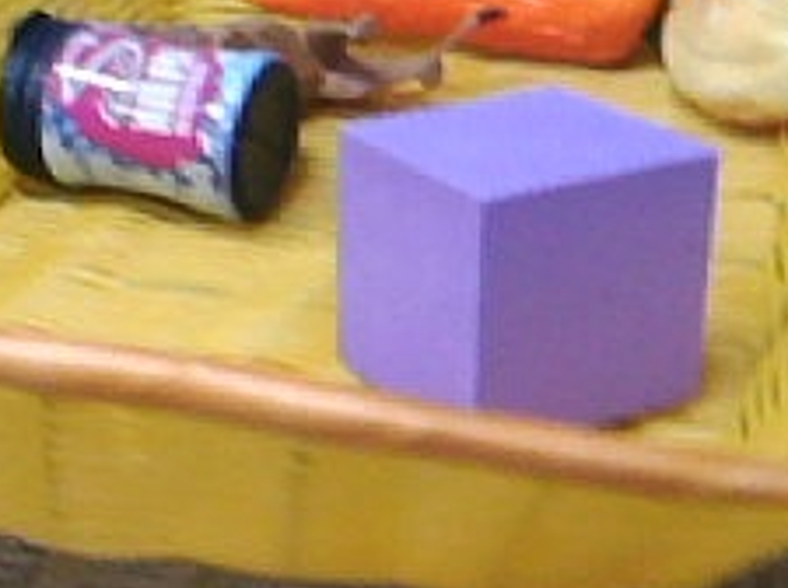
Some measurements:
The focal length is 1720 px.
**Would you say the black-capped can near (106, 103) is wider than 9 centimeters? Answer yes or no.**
No

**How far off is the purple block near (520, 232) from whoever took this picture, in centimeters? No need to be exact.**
35 centimeters

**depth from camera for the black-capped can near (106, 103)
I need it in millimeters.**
480 millimeters

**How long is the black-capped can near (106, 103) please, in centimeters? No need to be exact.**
9 centimeters

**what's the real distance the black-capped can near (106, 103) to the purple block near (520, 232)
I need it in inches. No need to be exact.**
6 inches

